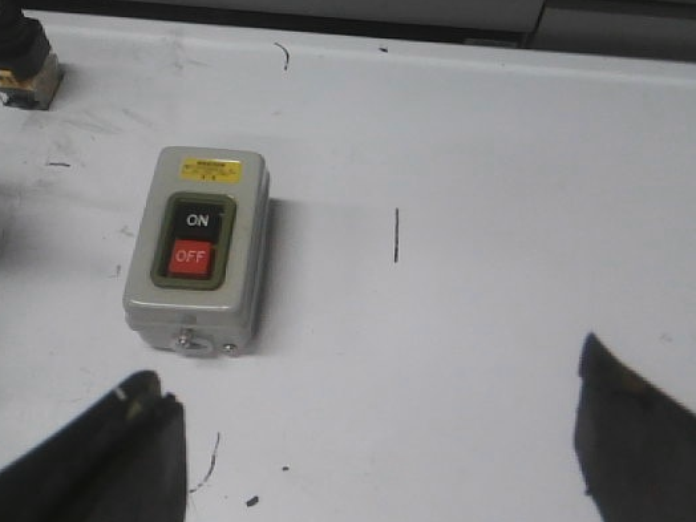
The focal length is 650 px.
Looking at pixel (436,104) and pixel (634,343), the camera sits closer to pixel (634,343).
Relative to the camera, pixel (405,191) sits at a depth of 40.1 centimetres.
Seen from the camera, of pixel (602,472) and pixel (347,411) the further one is pixel (347,411).
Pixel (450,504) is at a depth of 31.3 centimetres.
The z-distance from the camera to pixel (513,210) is 39.8 centimetres.
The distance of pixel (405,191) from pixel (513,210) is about 6.7 centimetres.
